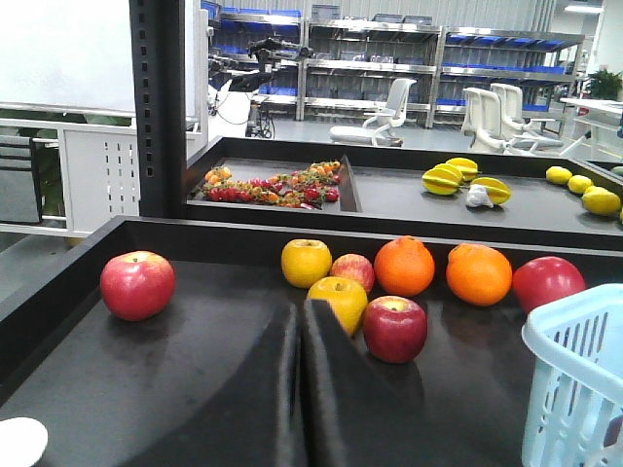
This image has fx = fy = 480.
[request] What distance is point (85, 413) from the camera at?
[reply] The camera is 19.0 in from point (85, 413).
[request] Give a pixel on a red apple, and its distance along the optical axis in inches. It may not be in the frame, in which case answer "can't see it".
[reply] (393, 328), 22.5 in
